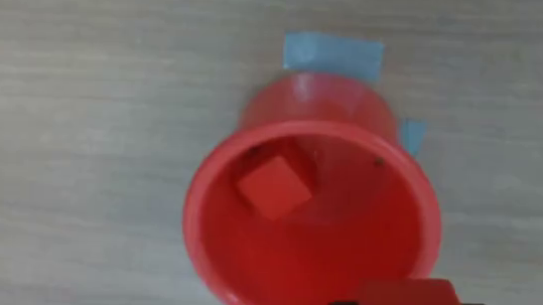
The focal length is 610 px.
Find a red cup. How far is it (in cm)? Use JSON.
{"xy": [291, 251], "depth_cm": 28.0}
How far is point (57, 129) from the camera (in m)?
0.30
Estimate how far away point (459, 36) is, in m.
0.27
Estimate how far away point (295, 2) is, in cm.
26.5
